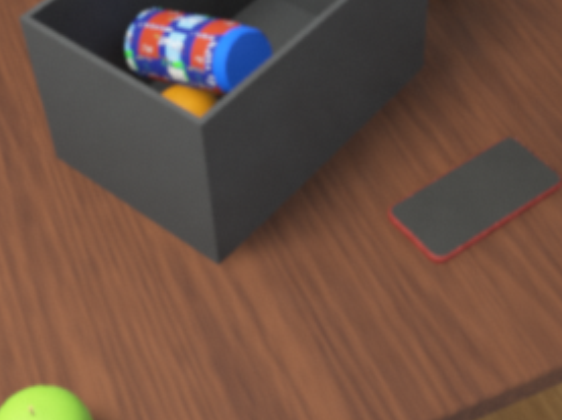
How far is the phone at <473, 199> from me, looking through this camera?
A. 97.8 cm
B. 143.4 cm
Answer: A
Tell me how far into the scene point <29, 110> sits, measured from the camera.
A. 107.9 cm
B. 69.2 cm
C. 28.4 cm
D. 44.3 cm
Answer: A
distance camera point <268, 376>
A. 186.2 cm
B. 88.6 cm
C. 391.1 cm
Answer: B
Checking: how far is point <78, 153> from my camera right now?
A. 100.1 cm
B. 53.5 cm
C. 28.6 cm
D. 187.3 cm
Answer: A
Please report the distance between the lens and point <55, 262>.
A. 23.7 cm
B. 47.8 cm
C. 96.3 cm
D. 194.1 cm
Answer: C
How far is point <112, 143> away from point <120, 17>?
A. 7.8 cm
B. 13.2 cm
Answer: B
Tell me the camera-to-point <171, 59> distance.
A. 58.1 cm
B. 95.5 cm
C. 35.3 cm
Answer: B
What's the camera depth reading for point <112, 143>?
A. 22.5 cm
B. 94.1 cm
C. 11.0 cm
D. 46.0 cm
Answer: B
